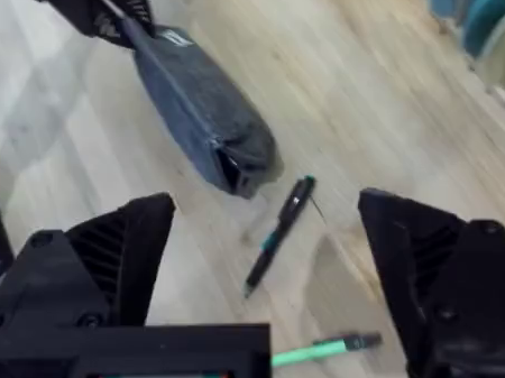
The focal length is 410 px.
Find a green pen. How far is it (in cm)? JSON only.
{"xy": [327, 347], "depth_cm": 38.4}
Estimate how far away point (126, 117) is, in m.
0.524
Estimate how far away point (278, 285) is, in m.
0.419
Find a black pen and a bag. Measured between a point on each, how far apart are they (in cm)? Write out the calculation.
Black pen: at (279, 232), depth ≈ 42.2 cm
Bag: at (199, 117), depth ≈ 38.8 cm
Difference in the image plane ≈ 13.8 cm
Depth difference = 42.2 - 38.8 = 3.4 cm
Total distance = sqrt(difference in the image plane^2 + depth difference^2) = sqrt(13.8^2 + 3.4^2) = 14.2 cm
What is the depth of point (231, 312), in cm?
43.1
